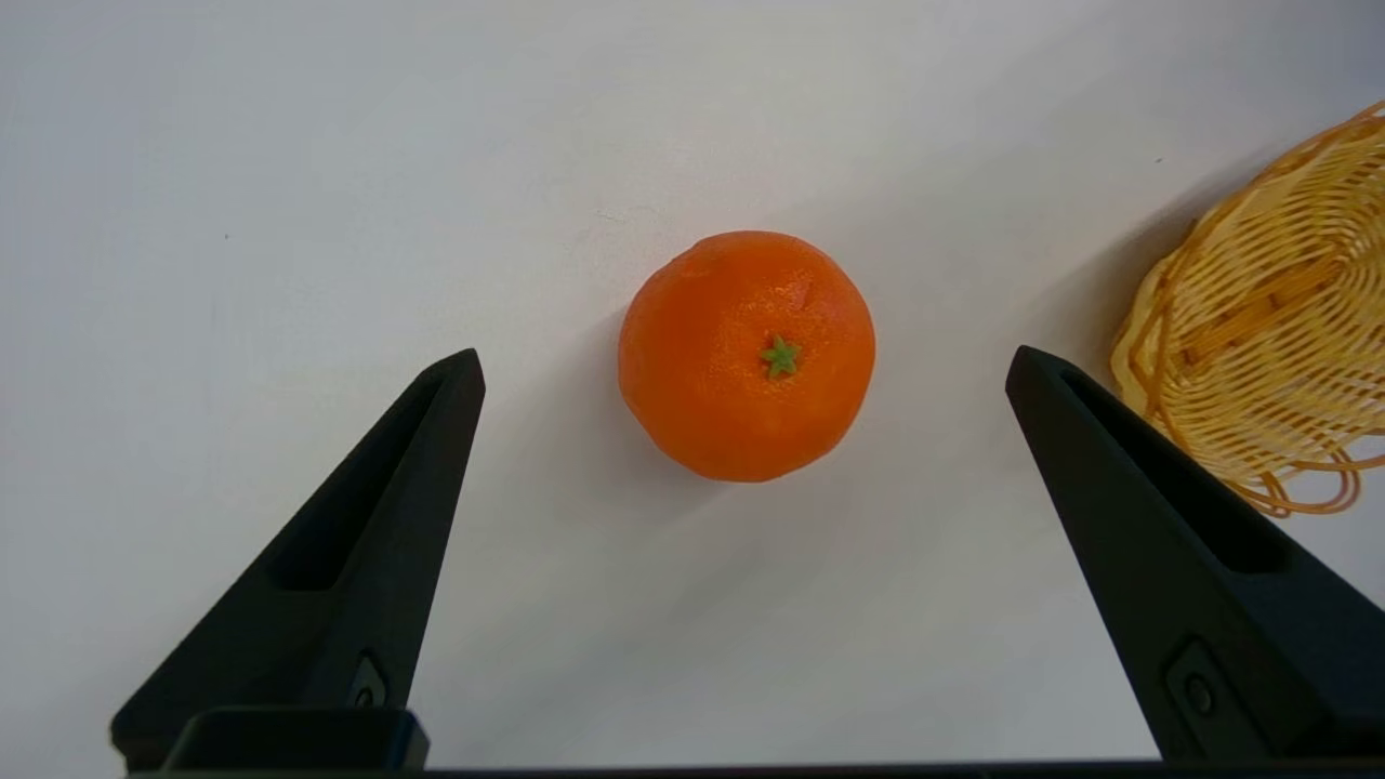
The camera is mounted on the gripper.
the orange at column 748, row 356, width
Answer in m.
0.073 m

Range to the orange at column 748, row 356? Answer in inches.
7.2 in

